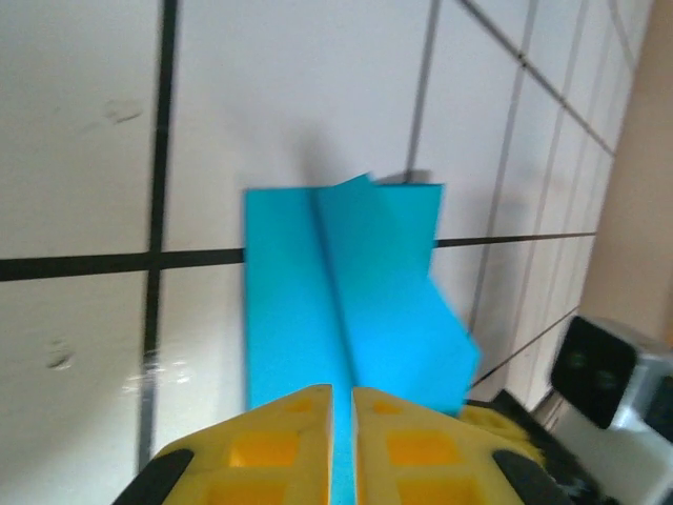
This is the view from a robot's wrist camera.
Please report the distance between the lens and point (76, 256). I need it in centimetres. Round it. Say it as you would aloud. eight centimetres
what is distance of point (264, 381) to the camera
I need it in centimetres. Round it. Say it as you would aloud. twelve centimetres
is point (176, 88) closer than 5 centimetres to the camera nope
